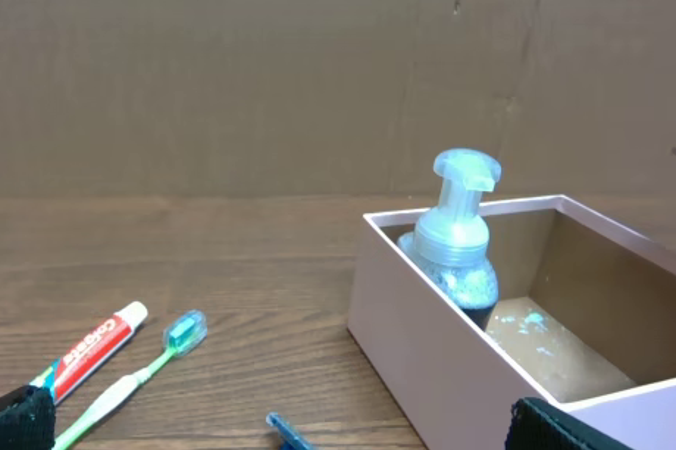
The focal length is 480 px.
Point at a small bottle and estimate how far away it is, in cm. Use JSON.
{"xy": [446, 243], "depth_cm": 27.7}
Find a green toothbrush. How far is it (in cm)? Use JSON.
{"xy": [184, 333], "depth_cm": 35.1}
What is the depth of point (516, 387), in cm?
20.6
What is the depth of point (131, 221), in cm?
54.5
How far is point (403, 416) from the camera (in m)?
0.314
